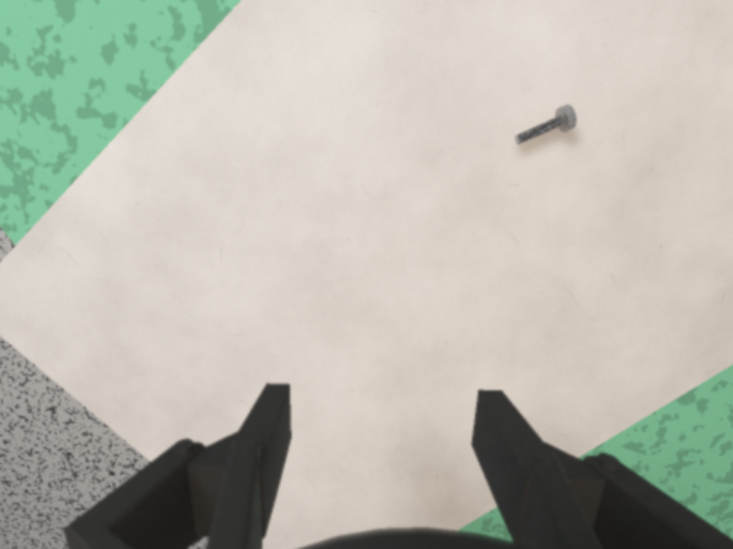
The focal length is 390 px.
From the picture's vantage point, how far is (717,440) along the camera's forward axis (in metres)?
0.258

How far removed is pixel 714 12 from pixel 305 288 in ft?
0.765

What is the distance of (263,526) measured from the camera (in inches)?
3.72

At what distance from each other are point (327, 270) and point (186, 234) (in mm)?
80

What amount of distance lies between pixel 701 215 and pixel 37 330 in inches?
14.83

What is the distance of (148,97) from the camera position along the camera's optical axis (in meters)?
0.194

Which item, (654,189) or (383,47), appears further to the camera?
(654,189)

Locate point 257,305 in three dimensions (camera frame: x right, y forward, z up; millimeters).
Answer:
(-64, 223, -19)

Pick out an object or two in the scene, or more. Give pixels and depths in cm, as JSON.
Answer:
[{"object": "bolt", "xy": [559, 121], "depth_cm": 19.8}]

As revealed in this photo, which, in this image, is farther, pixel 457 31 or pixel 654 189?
pixel 654 189

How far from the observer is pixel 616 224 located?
0.722ft

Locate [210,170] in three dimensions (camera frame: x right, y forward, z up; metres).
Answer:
(-0.082, 0.204, 0.054)

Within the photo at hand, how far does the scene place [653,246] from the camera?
0.224 metres

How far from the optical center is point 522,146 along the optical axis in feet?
0.682

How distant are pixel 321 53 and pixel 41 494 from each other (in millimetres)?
1455

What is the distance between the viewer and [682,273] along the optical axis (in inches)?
8.99

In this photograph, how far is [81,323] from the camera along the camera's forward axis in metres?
0.221
